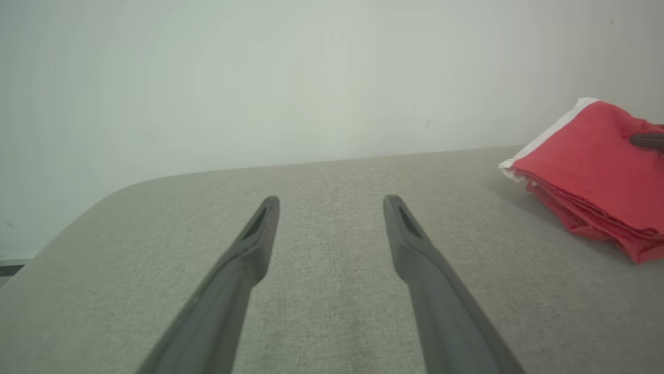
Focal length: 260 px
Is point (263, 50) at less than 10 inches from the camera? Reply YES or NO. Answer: NO
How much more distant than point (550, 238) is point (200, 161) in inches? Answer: 13.6
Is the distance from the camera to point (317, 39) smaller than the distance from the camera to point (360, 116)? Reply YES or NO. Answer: YES
